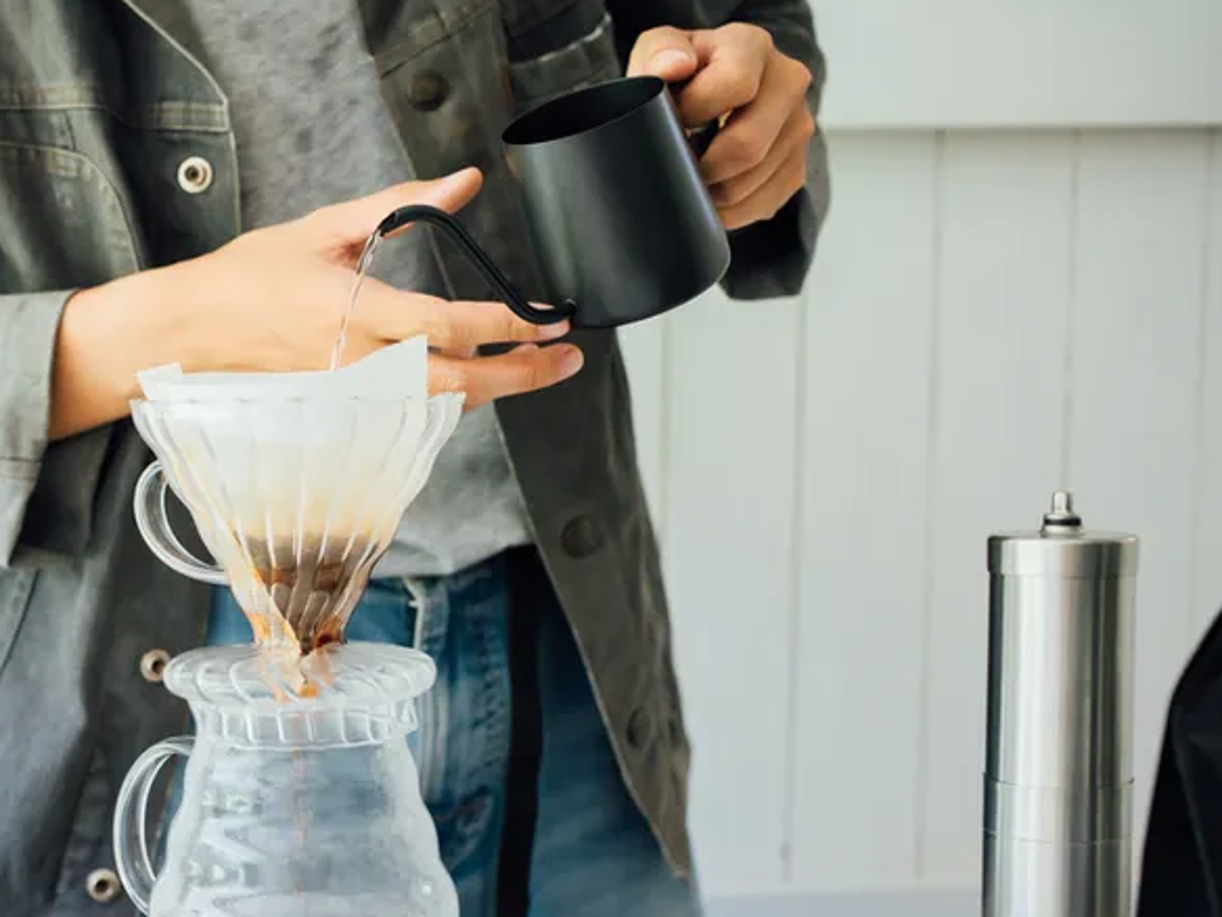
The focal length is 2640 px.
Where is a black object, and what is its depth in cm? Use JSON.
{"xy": [605, 208], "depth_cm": 101.0}
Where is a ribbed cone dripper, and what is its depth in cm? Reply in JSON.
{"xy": [293, 495], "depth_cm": 92.0}
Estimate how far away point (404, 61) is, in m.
1.246
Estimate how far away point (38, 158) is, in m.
1.231
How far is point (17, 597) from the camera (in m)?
1.253
